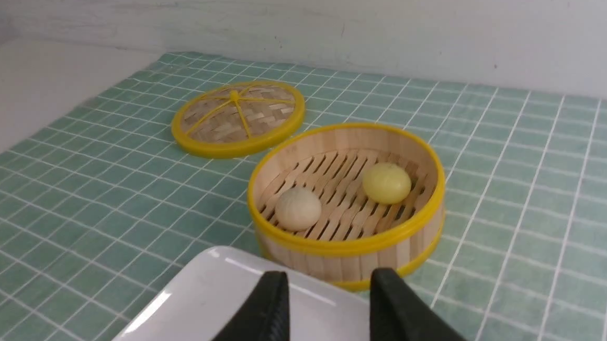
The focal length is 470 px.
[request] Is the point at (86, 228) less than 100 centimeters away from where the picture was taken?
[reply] Yes
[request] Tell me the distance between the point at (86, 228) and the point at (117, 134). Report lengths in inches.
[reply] 10.1 inches
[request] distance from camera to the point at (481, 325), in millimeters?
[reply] 437 millimeters
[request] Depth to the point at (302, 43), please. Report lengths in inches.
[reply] 35.9 inches
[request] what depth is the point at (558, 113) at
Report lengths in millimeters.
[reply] 681 millimeters
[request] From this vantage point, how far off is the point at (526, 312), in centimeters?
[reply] 44.0 centimeters
